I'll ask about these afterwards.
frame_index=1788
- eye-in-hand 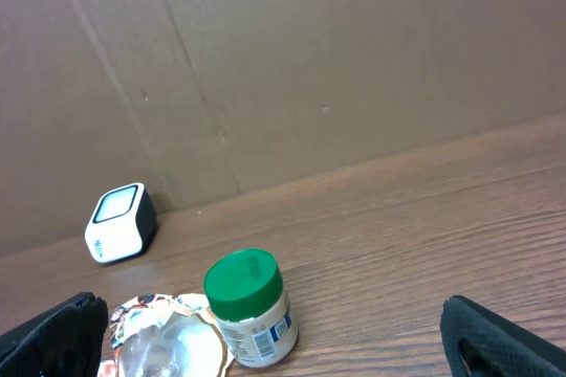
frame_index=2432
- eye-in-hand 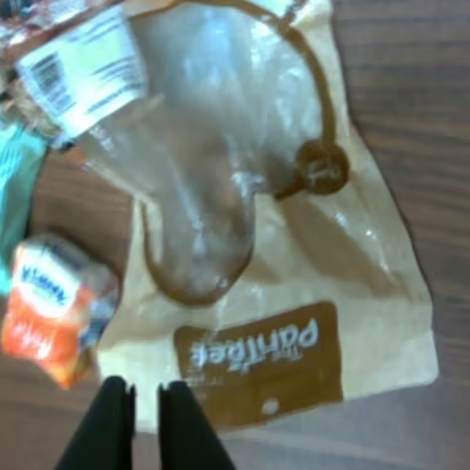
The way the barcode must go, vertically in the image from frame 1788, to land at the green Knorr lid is up.
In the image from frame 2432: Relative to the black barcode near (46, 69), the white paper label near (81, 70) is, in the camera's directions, 0.014 meters right, 0.001 meters down and 0.000 meters forward.
